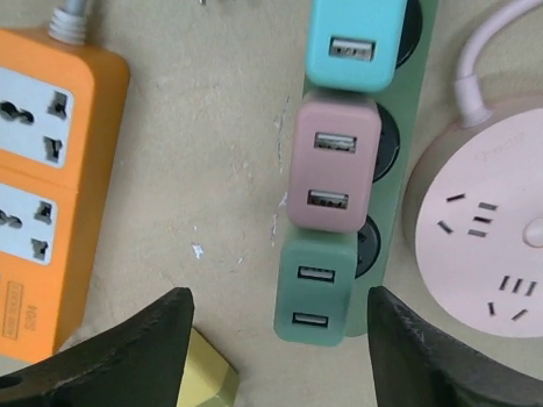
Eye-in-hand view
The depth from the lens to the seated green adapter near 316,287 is 5.9 in.
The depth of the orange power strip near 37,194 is 8.0 in.
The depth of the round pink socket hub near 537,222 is 7.2 in.
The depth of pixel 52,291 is 8.7 in.
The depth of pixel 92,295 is 10.1 in.
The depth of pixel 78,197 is 8.0 in.
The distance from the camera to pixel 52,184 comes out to 7.9 in.
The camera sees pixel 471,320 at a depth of 8.0 in.
